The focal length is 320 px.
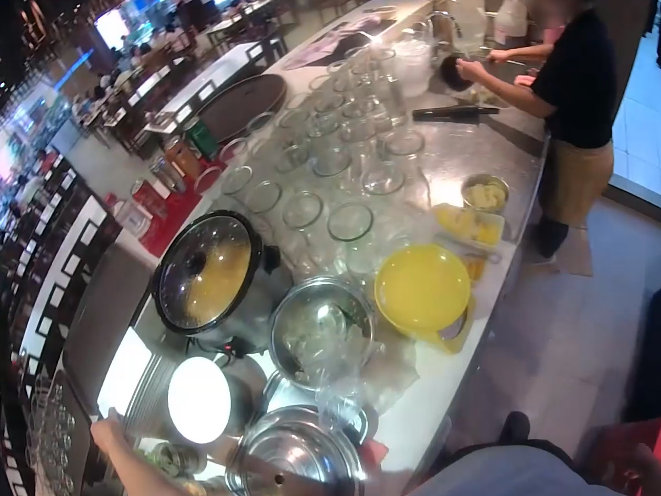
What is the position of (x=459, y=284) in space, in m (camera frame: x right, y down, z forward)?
(0.222, 0.063, 0.525)

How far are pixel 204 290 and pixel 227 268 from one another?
0.262ft

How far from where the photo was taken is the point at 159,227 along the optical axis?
0.783 meters

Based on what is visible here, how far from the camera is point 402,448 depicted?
555 mm

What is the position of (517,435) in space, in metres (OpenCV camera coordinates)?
(0.781, 0.827, 1.058)

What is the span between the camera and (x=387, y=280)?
21.92 inches

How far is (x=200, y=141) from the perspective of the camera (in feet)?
2.611

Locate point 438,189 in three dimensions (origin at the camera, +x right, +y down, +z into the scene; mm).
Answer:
(301, -171, 871)

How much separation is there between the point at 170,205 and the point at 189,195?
0.066m

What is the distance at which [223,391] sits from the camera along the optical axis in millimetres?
621

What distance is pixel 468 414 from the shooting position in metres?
1.240

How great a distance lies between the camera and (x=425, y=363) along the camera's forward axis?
0.633m

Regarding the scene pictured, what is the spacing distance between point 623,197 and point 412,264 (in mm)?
2092

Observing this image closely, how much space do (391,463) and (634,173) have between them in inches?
88.86

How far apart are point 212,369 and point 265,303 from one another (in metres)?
0.198

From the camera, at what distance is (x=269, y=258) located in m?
0.681

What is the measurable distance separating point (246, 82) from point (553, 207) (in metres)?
1.375

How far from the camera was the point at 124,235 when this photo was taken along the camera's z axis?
0.844 meters
